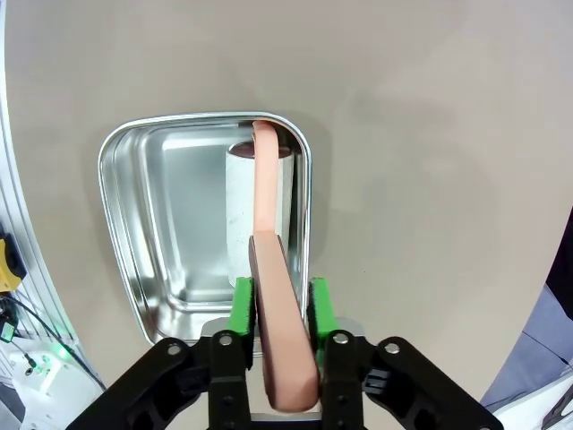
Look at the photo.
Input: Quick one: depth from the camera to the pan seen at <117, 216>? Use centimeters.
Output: approx. 19.2 cm
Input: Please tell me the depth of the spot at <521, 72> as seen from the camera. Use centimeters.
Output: approx. 21.8 cm
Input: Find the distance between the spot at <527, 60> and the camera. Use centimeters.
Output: approx. 21.3 cm
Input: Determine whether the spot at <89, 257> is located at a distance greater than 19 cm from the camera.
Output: yes
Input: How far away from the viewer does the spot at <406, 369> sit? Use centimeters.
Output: approx. 9.1 cm
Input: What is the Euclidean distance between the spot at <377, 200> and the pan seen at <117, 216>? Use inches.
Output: approx. 7.8 in
